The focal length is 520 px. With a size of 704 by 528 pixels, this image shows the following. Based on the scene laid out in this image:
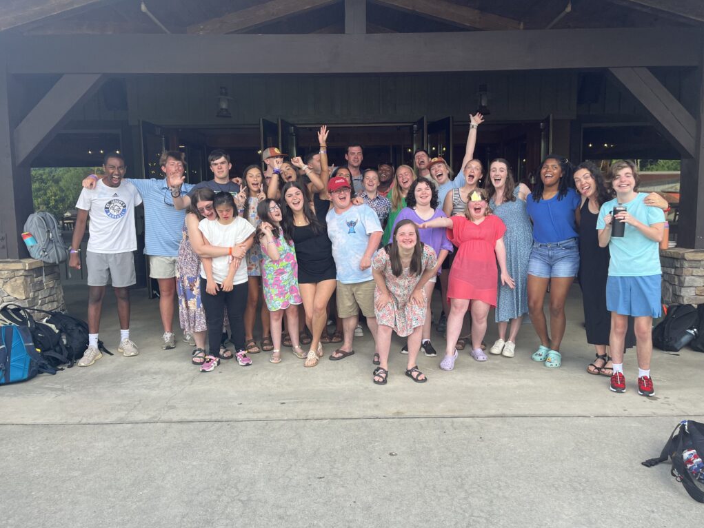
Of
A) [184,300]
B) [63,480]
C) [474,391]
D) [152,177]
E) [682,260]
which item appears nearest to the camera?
[63,480]

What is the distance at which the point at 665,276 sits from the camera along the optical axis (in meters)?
5.10

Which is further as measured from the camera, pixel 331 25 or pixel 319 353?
pixel 331 25

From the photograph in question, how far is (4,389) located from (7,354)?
9.6 inches

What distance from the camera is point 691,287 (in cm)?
479

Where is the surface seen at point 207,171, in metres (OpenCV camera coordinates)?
(-2.81, -1.78, 10.07)

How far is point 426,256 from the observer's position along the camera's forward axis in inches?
141

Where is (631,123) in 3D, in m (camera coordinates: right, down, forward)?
(4.68, -2.36, 8.68)

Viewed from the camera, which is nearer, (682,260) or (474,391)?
(474,391)

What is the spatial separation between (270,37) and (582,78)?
18.2 ft

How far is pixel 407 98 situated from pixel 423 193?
15.0 feet

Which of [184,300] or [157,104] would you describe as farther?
[157,104]

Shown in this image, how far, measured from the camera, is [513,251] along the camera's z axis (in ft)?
13.4

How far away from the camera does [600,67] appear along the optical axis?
4764 mm

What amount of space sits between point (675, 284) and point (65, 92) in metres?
5.92

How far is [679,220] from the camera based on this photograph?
16.7 feet

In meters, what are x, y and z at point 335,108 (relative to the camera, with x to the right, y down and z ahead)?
(-0.25, -2.37, 7.93)

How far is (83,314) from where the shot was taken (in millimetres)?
5963

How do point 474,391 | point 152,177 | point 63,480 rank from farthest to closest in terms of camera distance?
point 152,177
point 474,391
point 63,480

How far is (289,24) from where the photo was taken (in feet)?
23.0

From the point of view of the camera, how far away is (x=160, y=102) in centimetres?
790

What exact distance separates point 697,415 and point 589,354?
124 cm

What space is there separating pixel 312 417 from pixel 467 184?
86.5 inches
